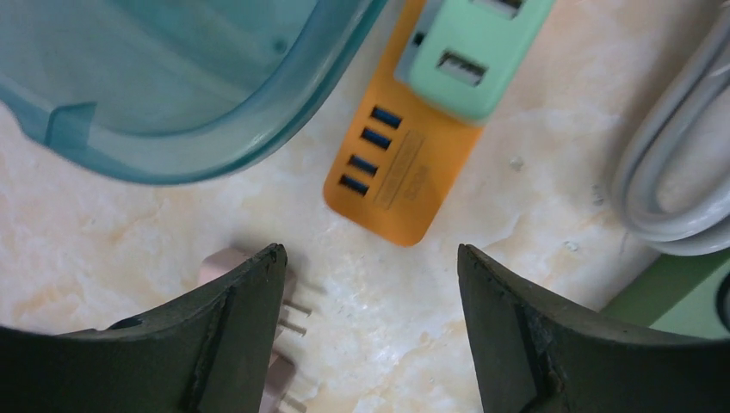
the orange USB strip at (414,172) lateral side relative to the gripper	Right.
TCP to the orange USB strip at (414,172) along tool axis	1.0 in.
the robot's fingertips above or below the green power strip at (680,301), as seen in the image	Above.
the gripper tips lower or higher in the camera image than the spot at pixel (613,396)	Higher.
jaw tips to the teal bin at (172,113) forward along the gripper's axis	3.5 in.
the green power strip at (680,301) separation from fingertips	4.7 in.
